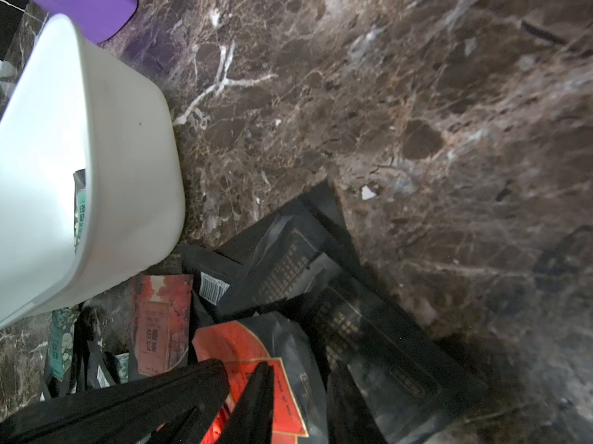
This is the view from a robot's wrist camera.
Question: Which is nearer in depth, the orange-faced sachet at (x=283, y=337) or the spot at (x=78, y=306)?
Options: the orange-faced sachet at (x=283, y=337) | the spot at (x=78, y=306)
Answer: the orange-faced sachet at (x=283, y=337)

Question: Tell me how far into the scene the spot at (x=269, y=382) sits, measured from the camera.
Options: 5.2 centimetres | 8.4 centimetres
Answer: 8.4 centimetres

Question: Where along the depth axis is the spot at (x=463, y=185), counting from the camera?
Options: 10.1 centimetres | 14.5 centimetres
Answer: 10.1 centimetres

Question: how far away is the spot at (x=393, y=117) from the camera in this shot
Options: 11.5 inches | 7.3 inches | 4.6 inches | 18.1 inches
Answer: 4.6 inches

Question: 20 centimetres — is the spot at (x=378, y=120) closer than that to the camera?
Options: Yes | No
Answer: Yes

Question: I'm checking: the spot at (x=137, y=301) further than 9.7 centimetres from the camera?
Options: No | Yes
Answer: Yes

